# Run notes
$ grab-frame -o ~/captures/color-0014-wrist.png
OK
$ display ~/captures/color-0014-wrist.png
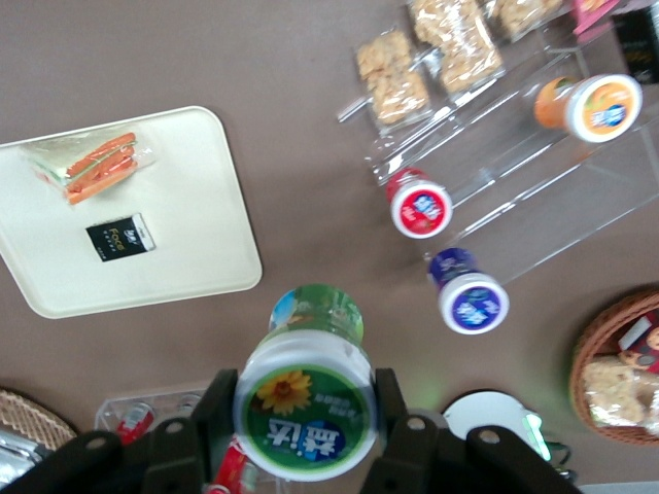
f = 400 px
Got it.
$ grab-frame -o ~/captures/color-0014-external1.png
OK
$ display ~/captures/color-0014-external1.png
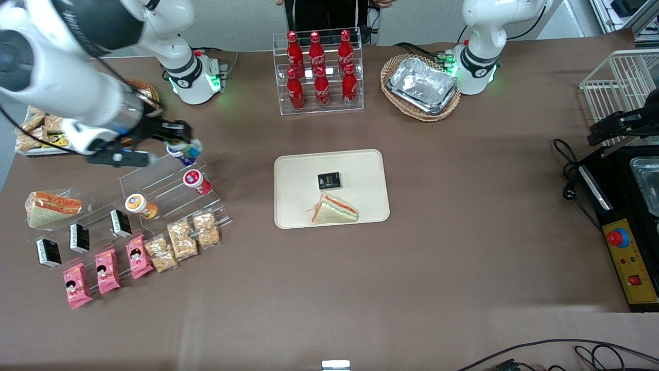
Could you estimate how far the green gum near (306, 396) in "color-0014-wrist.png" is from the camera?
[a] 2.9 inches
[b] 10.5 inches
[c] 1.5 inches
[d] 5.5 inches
[d]
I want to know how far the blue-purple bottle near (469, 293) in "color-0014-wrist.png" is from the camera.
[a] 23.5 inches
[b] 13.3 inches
[b]
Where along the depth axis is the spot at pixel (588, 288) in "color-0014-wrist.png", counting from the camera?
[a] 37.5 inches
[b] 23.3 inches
[b]
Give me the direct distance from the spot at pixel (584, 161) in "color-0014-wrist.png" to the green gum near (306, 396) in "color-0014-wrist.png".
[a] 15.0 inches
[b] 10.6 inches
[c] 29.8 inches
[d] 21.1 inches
[d]
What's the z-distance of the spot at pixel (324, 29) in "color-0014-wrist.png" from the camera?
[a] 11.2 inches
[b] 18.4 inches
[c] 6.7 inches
[b]
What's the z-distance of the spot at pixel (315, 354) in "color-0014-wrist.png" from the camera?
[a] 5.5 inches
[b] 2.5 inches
[a]
